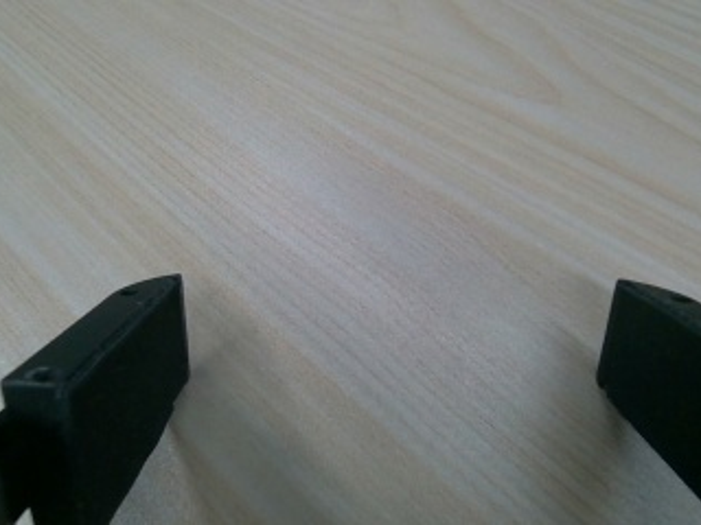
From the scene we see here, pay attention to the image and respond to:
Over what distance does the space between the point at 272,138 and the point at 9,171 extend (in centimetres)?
7.1

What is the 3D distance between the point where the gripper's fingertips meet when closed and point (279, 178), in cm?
4.1

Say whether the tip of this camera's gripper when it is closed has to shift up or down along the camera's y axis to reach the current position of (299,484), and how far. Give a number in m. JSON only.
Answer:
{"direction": "down", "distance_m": 0.037}

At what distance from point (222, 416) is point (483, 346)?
5.8 centimetres

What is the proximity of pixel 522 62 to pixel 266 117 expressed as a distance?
0.080m

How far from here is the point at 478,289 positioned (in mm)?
111

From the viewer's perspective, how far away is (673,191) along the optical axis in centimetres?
12.5

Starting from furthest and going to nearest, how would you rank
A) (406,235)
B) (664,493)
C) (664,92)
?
1. (664,92)
2. (406,235)
3. (664,493)

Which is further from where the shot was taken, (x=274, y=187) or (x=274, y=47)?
(x=274, y=47)

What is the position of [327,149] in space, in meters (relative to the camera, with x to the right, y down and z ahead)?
(-0.006, -0.031, 0.130)

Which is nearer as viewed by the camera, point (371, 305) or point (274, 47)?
point (371, 305)

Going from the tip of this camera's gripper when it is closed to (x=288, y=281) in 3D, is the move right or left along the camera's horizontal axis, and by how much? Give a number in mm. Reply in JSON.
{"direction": "left", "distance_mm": 22}

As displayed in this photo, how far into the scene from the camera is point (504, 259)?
0.115 metres

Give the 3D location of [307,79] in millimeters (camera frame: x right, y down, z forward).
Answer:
(-13, -55, 142)

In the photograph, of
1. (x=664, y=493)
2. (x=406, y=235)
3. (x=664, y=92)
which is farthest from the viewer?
(x=664, y=92)

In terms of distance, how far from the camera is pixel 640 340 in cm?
8.0

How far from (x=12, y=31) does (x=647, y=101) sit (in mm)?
199

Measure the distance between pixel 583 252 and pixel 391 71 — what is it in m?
0.077

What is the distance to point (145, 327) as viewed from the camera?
66 millimetres

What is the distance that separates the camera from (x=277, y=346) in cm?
10.5

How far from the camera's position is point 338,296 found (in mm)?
110

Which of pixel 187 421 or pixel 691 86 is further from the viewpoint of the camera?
pixel 691 86

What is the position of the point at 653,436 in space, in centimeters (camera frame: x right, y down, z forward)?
(5.0, 2.8, 7.8)

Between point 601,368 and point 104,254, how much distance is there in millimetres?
116

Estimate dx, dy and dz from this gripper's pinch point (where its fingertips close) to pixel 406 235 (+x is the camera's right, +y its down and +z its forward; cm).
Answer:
(0.6, -1.3, 0.6)

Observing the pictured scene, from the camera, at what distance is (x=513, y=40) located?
0.151 meters

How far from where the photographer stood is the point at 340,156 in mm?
129
